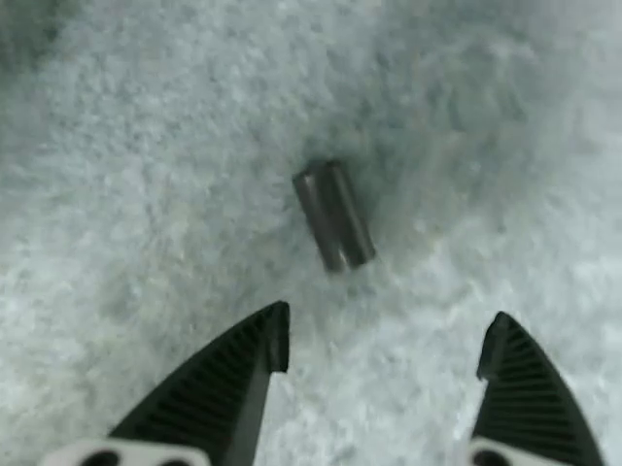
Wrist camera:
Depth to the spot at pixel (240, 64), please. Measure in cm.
about 14.2cm
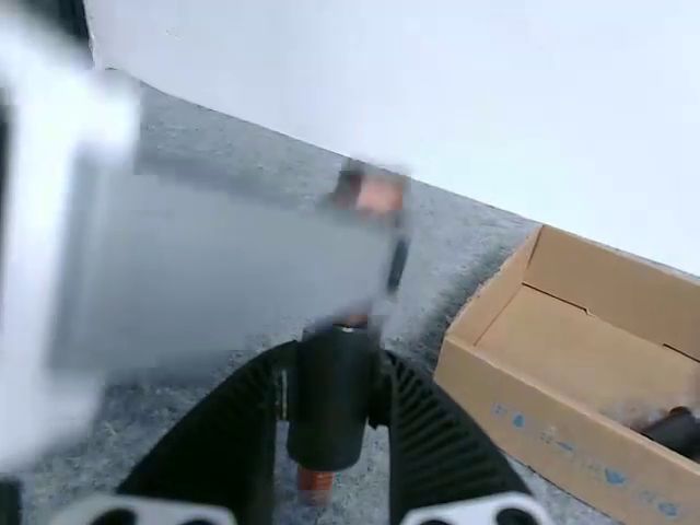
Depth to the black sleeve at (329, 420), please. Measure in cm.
about 11.6cm
